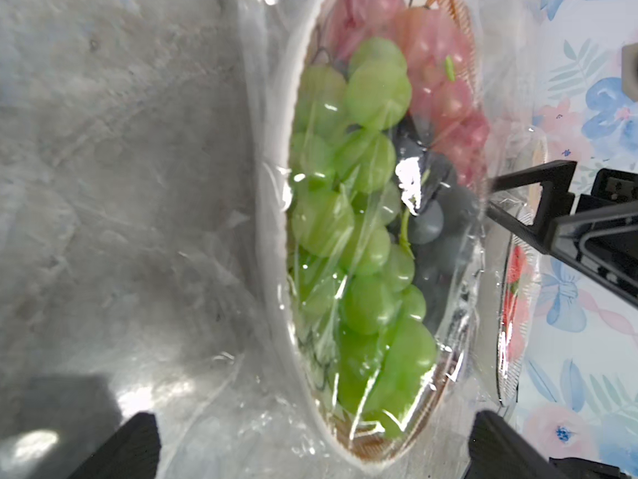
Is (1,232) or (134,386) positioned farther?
(134,386)

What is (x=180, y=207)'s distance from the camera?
106 millimetres

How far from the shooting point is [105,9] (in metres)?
0.084

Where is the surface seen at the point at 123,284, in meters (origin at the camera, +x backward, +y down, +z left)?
(-0.096, 0.011, 0.051)

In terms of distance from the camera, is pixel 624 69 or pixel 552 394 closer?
pixel 624 69

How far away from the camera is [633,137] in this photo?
25.30 inches

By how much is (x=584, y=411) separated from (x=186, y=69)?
0.871 m

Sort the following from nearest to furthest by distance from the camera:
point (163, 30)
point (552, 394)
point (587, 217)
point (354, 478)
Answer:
point (163, 30) → point (587, 217) → point (354, 478) → point (552, 394)

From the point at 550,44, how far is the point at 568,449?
0.723 metres

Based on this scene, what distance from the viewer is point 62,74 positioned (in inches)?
3.13

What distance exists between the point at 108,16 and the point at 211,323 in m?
0.084

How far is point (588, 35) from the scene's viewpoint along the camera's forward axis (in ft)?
2.185

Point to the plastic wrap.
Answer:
[254, 66]

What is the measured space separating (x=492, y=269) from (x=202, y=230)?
0.289 meters

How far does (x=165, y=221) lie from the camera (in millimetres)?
103

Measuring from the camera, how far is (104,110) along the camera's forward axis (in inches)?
3.43

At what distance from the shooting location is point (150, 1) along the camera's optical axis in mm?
92

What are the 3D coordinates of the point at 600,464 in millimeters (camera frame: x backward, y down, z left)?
(-446, 241, -325)
